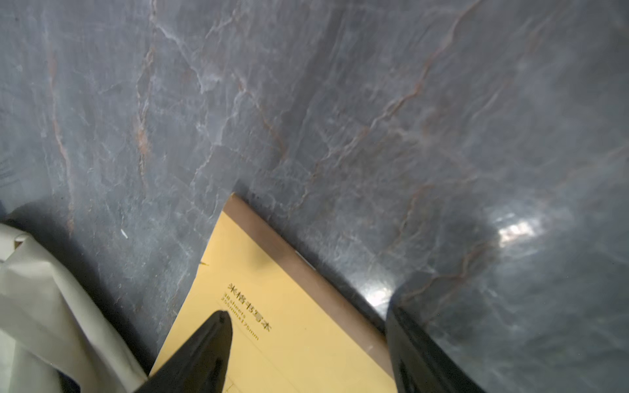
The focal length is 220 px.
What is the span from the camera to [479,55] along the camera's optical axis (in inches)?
2.48

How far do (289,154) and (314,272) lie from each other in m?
0.05

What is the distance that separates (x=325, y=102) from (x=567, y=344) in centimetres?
11.1

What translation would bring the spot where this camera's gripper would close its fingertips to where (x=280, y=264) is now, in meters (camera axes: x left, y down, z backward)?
(0.014, -0.020, -0.010)

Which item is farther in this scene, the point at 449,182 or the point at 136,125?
the point at 136,125

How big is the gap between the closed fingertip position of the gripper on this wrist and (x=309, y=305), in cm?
0.8

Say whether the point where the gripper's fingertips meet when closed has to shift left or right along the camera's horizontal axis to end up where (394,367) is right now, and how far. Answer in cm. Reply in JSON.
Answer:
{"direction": "right", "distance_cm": 3.5}

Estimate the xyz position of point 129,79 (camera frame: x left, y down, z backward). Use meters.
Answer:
(0.103, -0.063, -0.127)

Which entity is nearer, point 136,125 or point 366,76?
point 366,76

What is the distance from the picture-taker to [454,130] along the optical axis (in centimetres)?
7.0

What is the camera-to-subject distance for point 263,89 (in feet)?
0.31

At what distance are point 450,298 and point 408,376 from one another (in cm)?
3.1

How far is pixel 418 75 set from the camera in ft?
0.23

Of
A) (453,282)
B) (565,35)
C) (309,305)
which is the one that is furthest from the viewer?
(309,305)

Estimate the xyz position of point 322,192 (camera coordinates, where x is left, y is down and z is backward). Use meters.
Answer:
(-0.006, -0.001, -0.095)

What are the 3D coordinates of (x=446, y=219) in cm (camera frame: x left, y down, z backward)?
(-4.9, 0.8, -7.7)

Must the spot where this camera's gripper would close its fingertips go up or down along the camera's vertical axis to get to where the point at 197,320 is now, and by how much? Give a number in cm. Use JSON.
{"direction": "down", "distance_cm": 2.7}

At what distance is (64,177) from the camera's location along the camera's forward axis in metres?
0.20

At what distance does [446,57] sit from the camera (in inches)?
2.60

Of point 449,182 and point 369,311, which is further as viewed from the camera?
point 369,311

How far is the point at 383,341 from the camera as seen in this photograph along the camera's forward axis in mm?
98

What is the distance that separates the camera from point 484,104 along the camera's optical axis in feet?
0.21

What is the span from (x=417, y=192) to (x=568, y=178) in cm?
3.8

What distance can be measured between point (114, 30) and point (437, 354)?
20.5cm

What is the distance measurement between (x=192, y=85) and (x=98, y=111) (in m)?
0.09

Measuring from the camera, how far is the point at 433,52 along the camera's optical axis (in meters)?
0.07

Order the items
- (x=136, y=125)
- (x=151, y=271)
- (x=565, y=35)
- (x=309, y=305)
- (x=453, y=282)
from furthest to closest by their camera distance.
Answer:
1. (x=151, y=271)
2. (x=136, y=125)
3. (x=309, y=305)
4. (x=453, y=282)
5. (x=565, y=35)
